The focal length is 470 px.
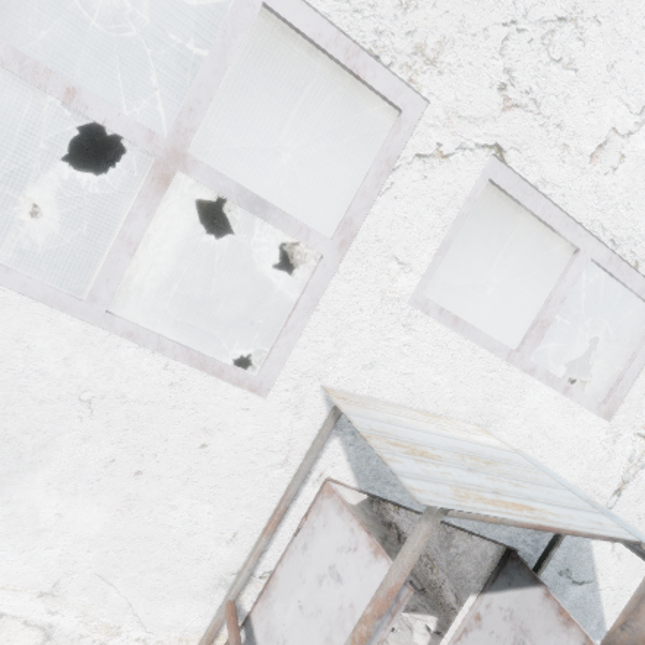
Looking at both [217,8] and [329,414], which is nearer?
[329,414]

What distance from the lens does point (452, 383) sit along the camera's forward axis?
406cm

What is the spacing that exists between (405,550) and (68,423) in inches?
93.5

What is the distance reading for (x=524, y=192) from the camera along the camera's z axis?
3873 millimetres

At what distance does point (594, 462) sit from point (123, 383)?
4563 mm

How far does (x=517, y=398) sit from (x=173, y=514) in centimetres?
312

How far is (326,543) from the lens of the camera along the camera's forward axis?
361 centimetres

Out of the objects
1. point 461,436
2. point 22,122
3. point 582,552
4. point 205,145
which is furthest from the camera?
point 205,145

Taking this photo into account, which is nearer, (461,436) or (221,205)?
(461,436)

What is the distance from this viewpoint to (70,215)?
18.9 meters

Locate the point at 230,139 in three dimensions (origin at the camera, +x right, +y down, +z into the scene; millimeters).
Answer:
(-3575, -7053, 18227)

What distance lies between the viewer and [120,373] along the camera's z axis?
126 inches

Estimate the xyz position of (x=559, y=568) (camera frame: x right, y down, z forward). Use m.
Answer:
(2.55, 2.65, 5.02)

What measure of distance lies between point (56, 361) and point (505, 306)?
826cm

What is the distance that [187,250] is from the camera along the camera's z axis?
10.9 meters

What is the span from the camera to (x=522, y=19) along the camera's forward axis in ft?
11.5

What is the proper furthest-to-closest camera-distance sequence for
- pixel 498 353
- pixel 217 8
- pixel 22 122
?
pixel 22 122, pixel 217 8, pixel 498 353

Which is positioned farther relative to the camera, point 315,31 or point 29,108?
point 29,108

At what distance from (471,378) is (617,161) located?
2.20 metres

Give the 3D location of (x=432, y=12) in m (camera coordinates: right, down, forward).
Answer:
(0.75, -2.13, 3.29)

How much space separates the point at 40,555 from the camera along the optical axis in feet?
10.9

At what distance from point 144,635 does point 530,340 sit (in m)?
4.12

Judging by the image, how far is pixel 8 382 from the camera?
3.01m
